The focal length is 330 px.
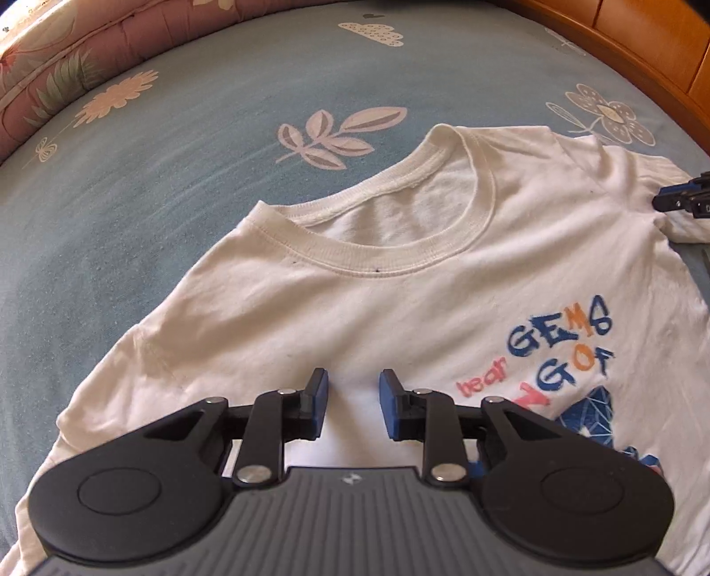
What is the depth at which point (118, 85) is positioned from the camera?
0.352 meters

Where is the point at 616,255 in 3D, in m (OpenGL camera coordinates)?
(0.201, 0.033, -0.190)

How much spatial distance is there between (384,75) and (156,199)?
0.261 metres

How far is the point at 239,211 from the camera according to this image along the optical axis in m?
0.214

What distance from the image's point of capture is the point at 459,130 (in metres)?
0.225

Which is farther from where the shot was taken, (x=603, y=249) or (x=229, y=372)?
(x=603, y=249)

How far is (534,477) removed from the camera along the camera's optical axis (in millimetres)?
53

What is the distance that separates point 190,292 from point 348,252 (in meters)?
0.095

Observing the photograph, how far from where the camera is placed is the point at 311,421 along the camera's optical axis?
0.097 meters

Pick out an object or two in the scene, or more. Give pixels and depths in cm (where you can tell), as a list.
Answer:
- pink quilted cover (57, 66)
- white T-shirt (337, 305): 18.0 cm

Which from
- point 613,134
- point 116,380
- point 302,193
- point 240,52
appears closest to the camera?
point 116,380

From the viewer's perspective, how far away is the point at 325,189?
22.1 centimetres

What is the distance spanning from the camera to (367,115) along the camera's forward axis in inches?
10.18

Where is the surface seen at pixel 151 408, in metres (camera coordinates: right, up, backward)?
(-0.107, -0.059, -0.147)

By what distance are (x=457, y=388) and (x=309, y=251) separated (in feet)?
0.369

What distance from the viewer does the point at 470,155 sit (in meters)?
0.221

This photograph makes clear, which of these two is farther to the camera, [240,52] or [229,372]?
[240,52]

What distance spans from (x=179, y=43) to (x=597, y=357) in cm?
73.4
